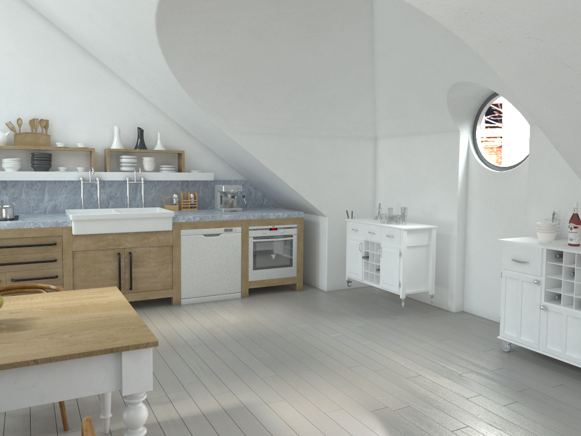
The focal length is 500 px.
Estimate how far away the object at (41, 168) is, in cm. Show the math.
Edges: (31, 166), (51, 166)
Real size ≈ 21.9 cm
Size in pixels = 51 - 31 = 20 px
Depth = focal length * real size / size in pixels = 500 * 21.9 / 20 = 547.5 cm
